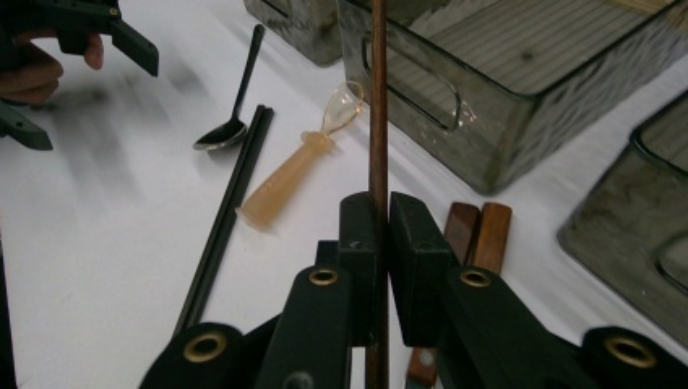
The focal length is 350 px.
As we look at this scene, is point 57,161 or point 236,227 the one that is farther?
point 57,161

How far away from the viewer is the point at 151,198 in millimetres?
243

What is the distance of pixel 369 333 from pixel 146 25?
0.444 metres

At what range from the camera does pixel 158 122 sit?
0.290 metres

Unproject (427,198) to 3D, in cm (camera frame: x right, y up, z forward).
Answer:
(5.1, -0.2, 21.5)

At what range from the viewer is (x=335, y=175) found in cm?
23.5

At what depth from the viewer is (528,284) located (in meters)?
0.179

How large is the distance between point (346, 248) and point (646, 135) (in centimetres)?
13.5

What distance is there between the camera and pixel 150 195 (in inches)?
9.66

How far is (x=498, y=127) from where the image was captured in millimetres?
170

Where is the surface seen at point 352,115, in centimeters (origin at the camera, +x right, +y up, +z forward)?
(0.7, 5.9, 26.3)

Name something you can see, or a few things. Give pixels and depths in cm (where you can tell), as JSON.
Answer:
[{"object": "thin brown wooden chopstick", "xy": [377, 104]}, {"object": "small beige-handled scoop", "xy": [289, 183], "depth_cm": 22.3}]

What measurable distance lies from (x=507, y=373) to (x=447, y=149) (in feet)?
0.591

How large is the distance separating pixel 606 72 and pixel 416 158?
0.109m

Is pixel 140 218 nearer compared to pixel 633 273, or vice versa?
pixel 633 273

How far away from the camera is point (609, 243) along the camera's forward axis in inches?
6.23

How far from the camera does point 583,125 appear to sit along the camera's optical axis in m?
0.222

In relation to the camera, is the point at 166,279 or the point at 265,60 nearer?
the point at 166,279
